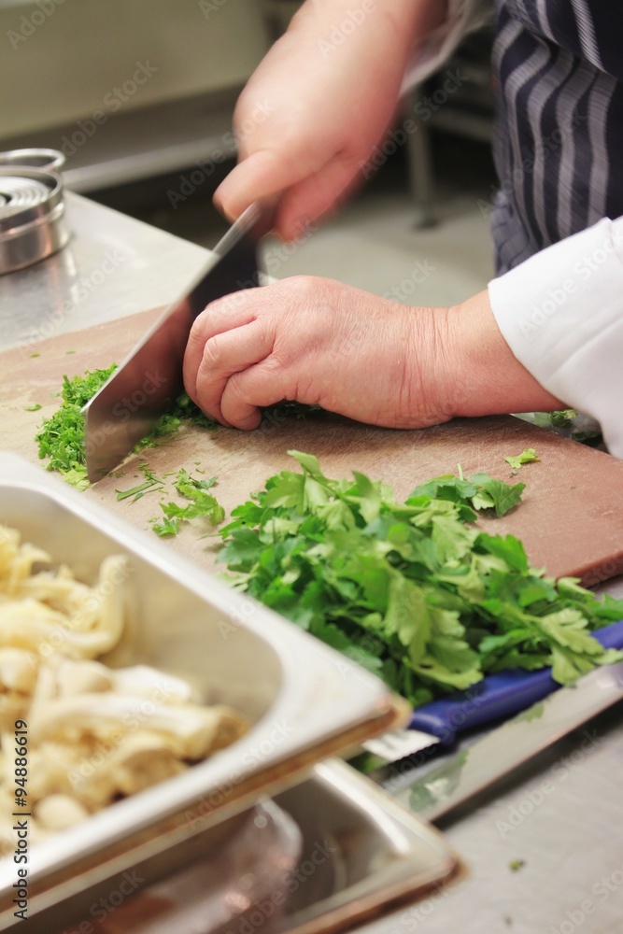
How far does the camera sit from the chef knife seen at 166,351? No need to be exact.
76 cm
I want to know how far the point at 303,323 is from the camera. No need to be exact.
73 cm
I'm trying to figure out if the point at 599,473 or the point at 407,597 is closer to the camera. Which?
the point at 407,597
Looking at this photo, what's the depth of the point at 250,431? No need to be exact.
77 cm
